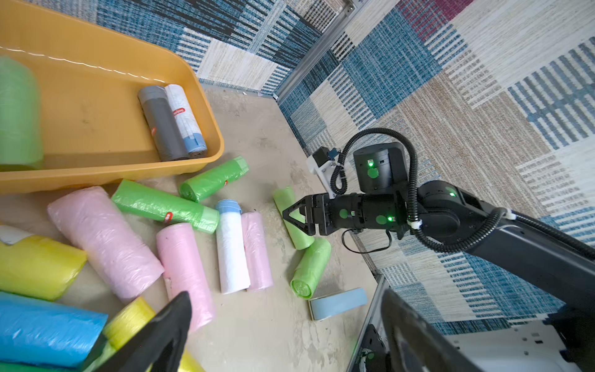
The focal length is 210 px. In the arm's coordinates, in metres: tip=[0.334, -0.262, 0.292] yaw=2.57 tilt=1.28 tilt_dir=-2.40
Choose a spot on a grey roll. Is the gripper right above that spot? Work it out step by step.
Grey roll: at (168, 140)
Where the gripper would land: (144, 346)
Gap right in the picture ~ -0.079 m (measured in the arm's xy plane; from this camera angle, the point appears right of the landing spot)
Gap up in the picture ~ 0.260 m
Picture right, in the arm's axes = (cos(yaw), sin(yaw)) = (cos(2.57), sin(2.57)) = (-0.841, 0.541)
Picture up, in the arm's axes = (-sin(yaw), cos(yaw)) = (-0.541, -0.841)
Move = gap right * picture right + gap up * picture up = -0.079 * (-0.841, 0.541) + 0.260 * (-0.541, -0.841) = (-0.074, -0.261) m
New position = tip + move = (0.334, -0.262) + (-0.074, -0.261) = (0.260, -0.523) m
Distance to move = sqrt((-0.074)**2 + (-0.261)**2) = 0.271 m
Lined up (within 0.02 m)? 0.271 >= 0.02, so no
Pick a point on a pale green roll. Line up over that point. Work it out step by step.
Pale green roll: at (308, 272)
Where the gripper would land: (144, 346)
Gap right in the picture ~ 0.245 m
Gap up in the picture ~ 0.124 m
Picture right, in the arm's axes = (cos(yaw), sin(yaw)) = (cos(2.57), sin(2.57)) = (-0.841, 0.541)
Picture up, in the arm's axes = (-sin(yaw), cos(yaw)) = (-0.541, -0.841)
Move = gap right * picture right + gap up * picture up = 0.245 * (-0.841, 0.541) + 0.124 * (-0.541, -0.841) = (-0.273, 0.028) m
New position = tip + move = (0.334, -0.262) + (-0.273, 0.028) = (0.061, -0.234) m
Distance to move = sqrt((-0.273)**2 + 0.028**2) = 0.274 m
Lined up to begin with (within 0.02 m)? 0.274 >= 0.02, so no
